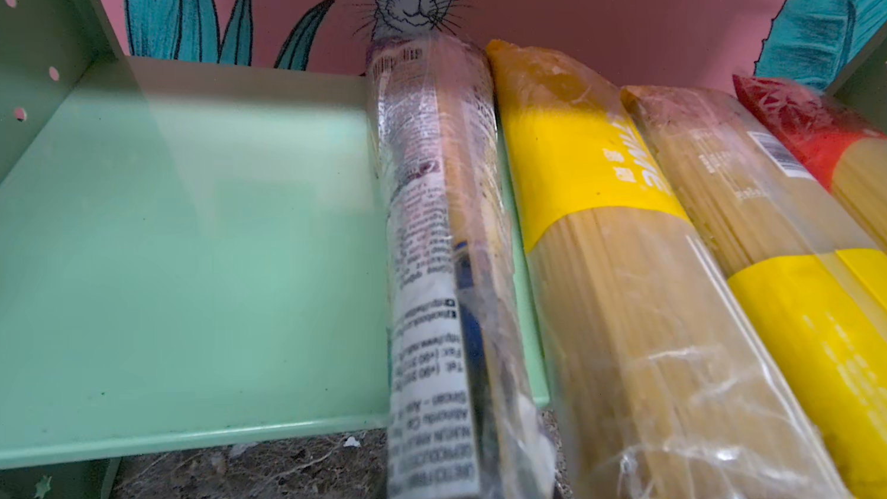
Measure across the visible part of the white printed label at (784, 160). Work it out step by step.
Real size ≈ 3.3 cm
Edge pixels: (757, 132), (801, 177)
Size in the image = sqrt((801 - 757)^2 + (177 - 132)^2) = 63 px
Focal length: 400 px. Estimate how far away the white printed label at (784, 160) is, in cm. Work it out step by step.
Depth = focal length * real size / size in the image = 400 * 3.3 / 63 = 21.0 cm
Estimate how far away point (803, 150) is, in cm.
23.7
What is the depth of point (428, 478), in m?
0.064
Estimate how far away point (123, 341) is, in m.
0.130
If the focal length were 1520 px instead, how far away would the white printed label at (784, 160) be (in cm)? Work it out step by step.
Depth = focal length * real size / size in the image = 1520 * 3.3 / 63 = 79.6 cm
